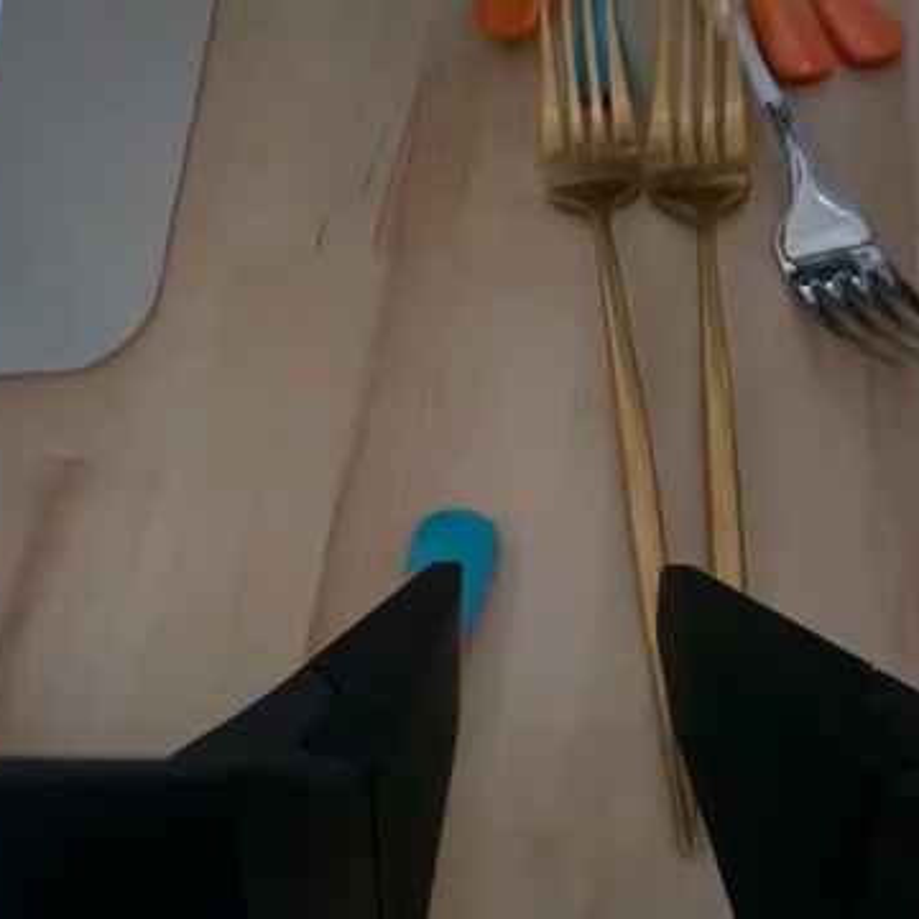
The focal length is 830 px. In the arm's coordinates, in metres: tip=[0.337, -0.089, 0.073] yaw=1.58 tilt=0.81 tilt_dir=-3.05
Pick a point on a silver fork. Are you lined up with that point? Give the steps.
Silver fork: at (859, 297)
Where the gripper would land if lowered vertically: (581, 710)
Gap right in the picture ≈ 0.074 m
Gap up in the picture ≈ 0.097 m
Picture right, in the arm's axes = (cos(yaw), sin(yaw)) = (cos(1.58), sin(1.58)) = (-0.009, 1.000)
Picture up, in the arm's axes = (-sin(yaw), cos(yaw)) = (-1.000, -0.009)
Move = gap right * picture right + gap up * picture up = 0.074 * (-0.009, 1.000) + 0.097 * (-1.000, -0.009) = (-0.098, 0.073) m
Target = tip + move = (0.337, -0.089) + (-0.098, 0.073) = (0.239, -0.016) m
Distance to move = sqrt((-0.098)^2 + 0.073^2) = 0.122 m
Lined up (within 0.02 m)? 0.122 >= 0.02, so no
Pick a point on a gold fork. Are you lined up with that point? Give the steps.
Gold fork: at (590, 156)
Where the gripper would land if lowered vertically: (581, 710)
Gap right in the picture ≈ 0.009 m
Gap up in the picture ≈ 0.148 m
Picture right, in the arm's axes = (cos(yaw), sin(yaw)) = (cos(1.58), sin(1.58)) = (-0.009, 1.000)
Picture up, in the arm's axes = (-sin(yaw), cos(yaw)) = (-1.000, -0.009)
Move = gap right * picture right + gap up * picture up = 0.009 * (-0.009, 1.000) + 0.148 * (-1.000, -0.009) = (-0.148, 0.008) m
Target = tip + move = (0.337, -0.089) + (-0.148, 0.008) = (0.189, -0.081) m
Distance to move = sqrt((-0.148)^2 + 0.008^2) = 0.148 m
Lined up (within 0.02 m)? 0.148 >= 0.02, so no
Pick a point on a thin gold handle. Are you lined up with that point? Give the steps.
Thin gold handle: at (723, 476)
Where the gripper would land if lowered vertically: (581, 710)
Gap right in the picture ≈ 0.034 m
Gap up in the picture ≈ 0.051 m
Picture right, in the arm's axes = (cos(yaw), sin(yaw)) = (cos(1.58), sin(1.58)) = (-0.009, 1.000)
Picture up, in the arm's axes = (-sin(yaw), cos(yaw)) = (-1.000, -0.009)
Move = gap right * picture right + gap up * picture up = 0.034 * (-0.009, 1.000) + 0.051 * (-1.000, -0.009) = (-0.051, 0.034) m
Target = tip + move = (0.337, -0.089) + (-0.051, 0.034) = (0.286, -0.055) m
Distance to move = sqrt((-0.051)^2 + 0.034^2) = 0.061 m
Lined up (within 0.02 m)? 0.061 >= 0.02, so no
